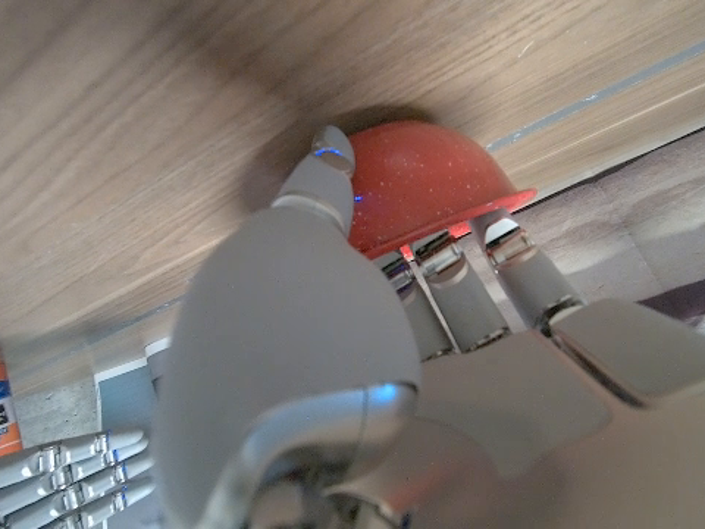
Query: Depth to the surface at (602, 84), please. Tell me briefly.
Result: The depth at the surface at (602, 84) is 20.4 cm.
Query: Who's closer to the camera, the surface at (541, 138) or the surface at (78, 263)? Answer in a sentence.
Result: In the comparison between the surface at (541, 138) and the surface at (78, 263), the closer to the camera is the surface at (78, 263).
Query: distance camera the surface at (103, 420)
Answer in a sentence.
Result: The camera is separated from the surface at (103, 420) by 72.7 cm.
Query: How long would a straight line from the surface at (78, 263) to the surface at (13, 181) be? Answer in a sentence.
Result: In the real scene, the surface at (78, 263) and the surface at (13, 181) are separated by 9.2 cm, point to point.
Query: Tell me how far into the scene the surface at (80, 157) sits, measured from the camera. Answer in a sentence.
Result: The camera is separated from the surface at (80, 157) by 13.0 cm.
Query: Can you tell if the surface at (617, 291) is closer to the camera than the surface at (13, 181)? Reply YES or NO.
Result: NO.
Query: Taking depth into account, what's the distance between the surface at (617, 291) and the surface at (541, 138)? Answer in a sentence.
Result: The distance of the surface at (617, 291) from the surface at (541, 138) is about 24.6 cm.
